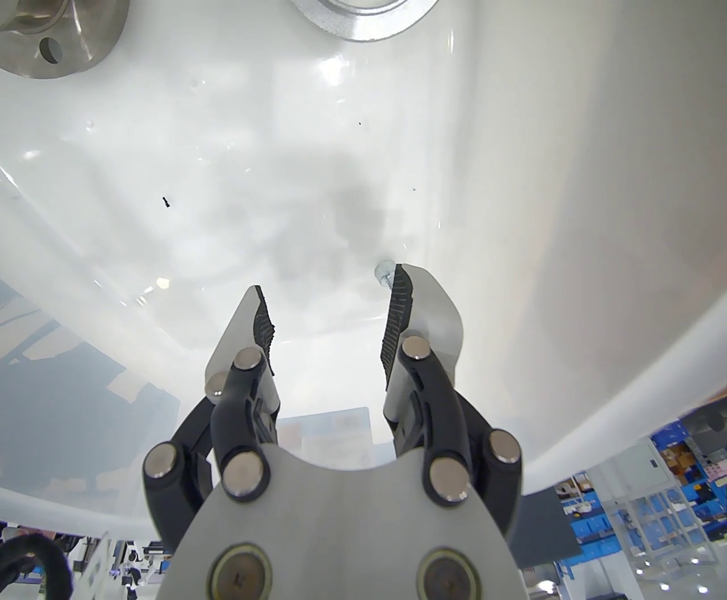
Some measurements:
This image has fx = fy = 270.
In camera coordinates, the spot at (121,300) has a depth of 5.8 inches.
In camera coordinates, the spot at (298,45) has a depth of 3.1 inches.
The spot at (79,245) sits 4.8 inches from the camera.
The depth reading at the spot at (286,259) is 5.4 inches.
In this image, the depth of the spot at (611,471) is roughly 155.6 inches.
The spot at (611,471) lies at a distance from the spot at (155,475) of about 257.3 inches.
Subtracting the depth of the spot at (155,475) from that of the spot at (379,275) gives 3.3 inches.
